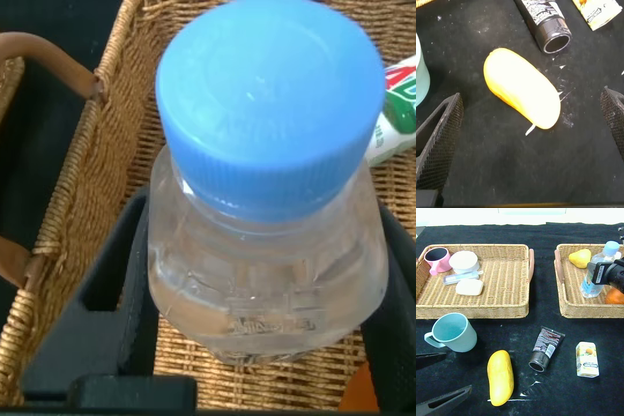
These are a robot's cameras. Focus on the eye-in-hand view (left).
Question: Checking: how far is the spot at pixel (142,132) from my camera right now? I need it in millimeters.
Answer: 269

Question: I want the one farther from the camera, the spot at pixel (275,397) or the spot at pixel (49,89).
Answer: spot at pixel (49,89)

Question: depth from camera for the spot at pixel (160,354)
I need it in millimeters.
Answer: 211

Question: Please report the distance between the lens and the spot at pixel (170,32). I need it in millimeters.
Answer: 279

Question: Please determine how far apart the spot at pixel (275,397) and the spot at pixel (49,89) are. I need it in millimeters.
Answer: 282

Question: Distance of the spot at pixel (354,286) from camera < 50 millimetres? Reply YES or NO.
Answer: NO

